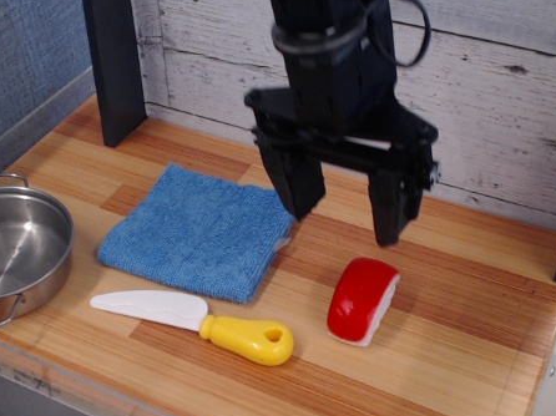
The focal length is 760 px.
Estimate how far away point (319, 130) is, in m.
0.343
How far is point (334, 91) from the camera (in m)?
0.324
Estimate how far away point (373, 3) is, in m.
0.325
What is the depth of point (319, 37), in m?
0.309
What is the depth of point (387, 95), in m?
0.350
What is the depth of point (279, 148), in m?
0.371
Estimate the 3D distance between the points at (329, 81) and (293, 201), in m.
0.086
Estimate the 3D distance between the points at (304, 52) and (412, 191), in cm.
8.4
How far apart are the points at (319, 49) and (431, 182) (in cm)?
8.0
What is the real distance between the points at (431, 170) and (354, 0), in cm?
8.0
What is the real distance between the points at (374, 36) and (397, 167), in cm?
5.8
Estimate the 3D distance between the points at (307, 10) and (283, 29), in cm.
1.5
